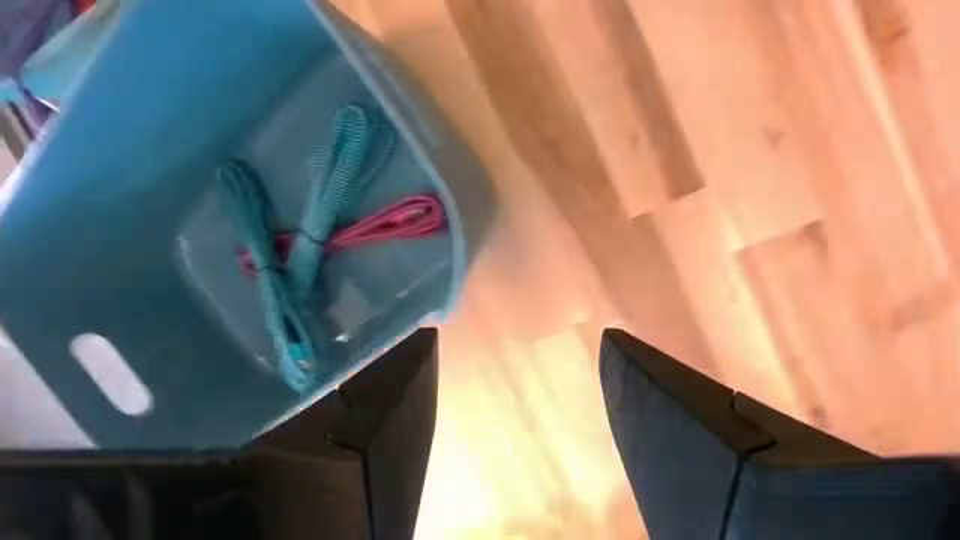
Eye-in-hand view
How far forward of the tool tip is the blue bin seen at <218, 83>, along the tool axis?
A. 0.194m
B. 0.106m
A. 0.194m
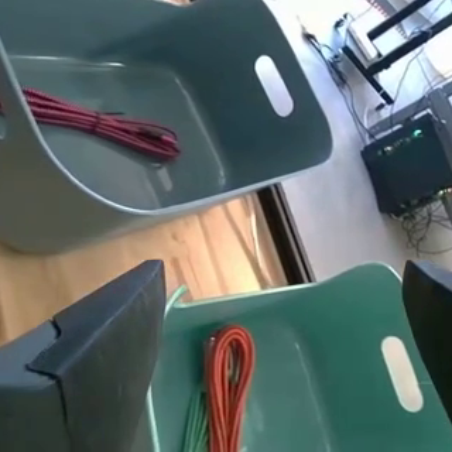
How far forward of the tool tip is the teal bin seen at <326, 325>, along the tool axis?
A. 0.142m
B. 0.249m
B. 0.249m
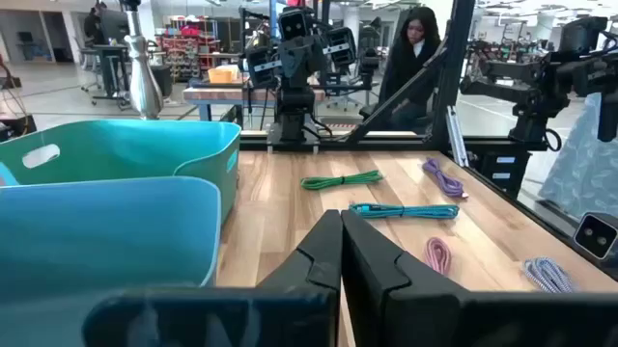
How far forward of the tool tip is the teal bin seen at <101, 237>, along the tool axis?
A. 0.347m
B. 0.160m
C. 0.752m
B. 0.160m
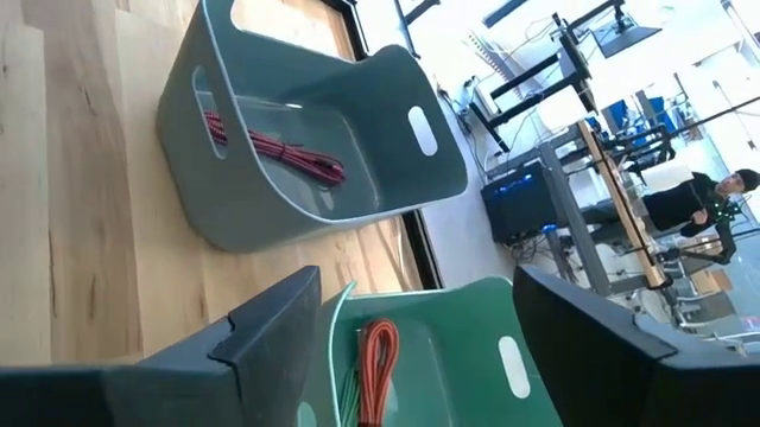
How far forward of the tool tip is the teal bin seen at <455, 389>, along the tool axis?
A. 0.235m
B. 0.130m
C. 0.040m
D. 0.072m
A. 0.235m
